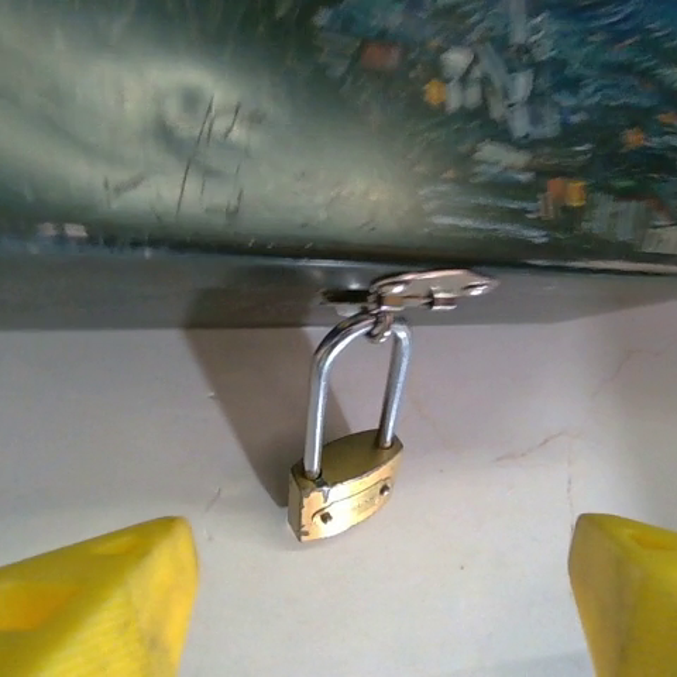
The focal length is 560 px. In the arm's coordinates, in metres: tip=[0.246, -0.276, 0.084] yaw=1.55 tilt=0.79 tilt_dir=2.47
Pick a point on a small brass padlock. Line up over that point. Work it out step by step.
Small brass padlock: pixel (344, 487)
Where the gripper would land: (253, 500)
Offset right in the image ~ 0.015 m
Offset up in the image ~ 0.005 m
Image right, in the arm's axes = (cos(yaw), sin(yaw)) = (cos(1.55), sin(1.55)) = (0.021, 1.000)
Image up, in the arm's axes = (-sin(yaw), cos(yaw)) = (-1.000, 0.021)
Move = offset right * image right + offset up * image up = 0.015 * (0.021, 1.000) + 0.005 * (-1.000, 0.021) = (-0.005, 0.015) m
New position = tip + move = (0.246, -0.276) + (-0.005, 0.015) = (0.241, -0.261) m
Distance to move = sqrt((-0.005)**2 + 0.015**2) = 0.016 m
Already lined up (within 0.02 m)? 0.016 < 0.02, so yes
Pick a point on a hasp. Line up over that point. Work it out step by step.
Hasp: pixel (415, 289)
Where the gripper would land: (253, 500)
Offset right in the image ~ 0.001 m
Offset up in the image ~ 0.042 m
Image right, in the arm's axes = (cos(yaw), sin(yaw)) = (cos(1.55), sin(1.55)) = (0.021, 1.000)
Image up, in the arm's axes = (-sin(yaw), cos(yaw)) = (-1.000, 0.021)
Move = offset right * image right + offset up * image up = 0.001 * (0.021, 1.000) + 0.042 * (-1.000, 0.021) = (-0.042, 0.002) m
New position = tip + move = (0.246, -0.276) + (-0.042, 0.002) = (0.204, -0.274) m
Distance to move = sqrt((-0.042)**2 + 0.002**2) = 0.042 m
Already lined up (within 0.02 m)? 0.042 >= 0.02, so no
